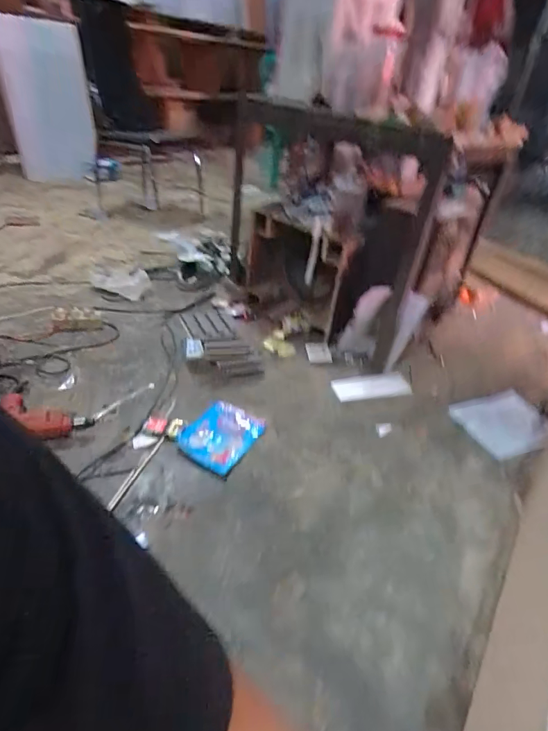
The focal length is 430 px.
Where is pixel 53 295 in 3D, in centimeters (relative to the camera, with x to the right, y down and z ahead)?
(-80.9, -25.8, 158.3)

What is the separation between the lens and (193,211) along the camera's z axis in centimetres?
260.0

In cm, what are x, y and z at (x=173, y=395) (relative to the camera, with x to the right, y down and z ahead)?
(-28.4, 8.5, 121.6)

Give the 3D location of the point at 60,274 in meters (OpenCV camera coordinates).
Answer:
(-0.847, -0.361, 1.708)

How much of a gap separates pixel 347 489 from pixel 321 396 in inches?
13.32

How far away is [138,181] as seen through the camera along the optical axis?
8.574ft

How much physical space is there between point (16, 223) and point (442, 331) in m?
1.999

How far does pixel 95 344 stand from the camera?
133.2 centimetres

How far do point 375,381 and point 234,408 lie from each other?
46.8cm

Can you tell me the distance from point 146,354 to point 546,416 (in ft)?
4.102

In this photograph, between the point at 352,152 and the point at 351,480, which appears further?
the point at 352,152

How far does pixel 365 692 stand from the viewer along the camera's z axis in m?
0.703

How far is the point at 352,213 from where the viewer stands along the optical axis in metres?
1.298

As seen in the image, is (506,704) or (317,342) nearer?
(506,704)

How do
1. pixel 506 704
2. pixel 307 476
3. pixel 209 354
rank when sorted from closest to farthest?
pixel 506 704
pixel 307 476
pixel 209 354

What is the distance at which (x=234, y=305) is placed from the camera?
163.0 cm

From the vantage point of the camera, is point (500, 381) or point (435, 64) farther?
point (435, 64)

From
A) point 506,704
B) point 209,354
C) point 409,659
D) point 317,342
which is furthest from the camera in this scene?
point 317,342

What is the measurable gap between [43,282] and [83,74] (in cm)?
131.4

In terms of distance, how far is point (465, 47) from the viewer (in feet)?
7.201

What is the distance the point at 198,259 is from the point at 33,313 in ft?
2.412

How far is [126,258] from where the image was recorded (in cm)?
185.4

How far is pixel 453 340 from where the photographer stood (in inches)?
63.45
